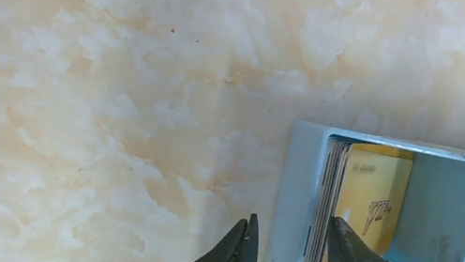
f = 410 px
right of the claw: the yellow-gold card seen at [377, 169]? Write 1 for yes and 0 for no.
1

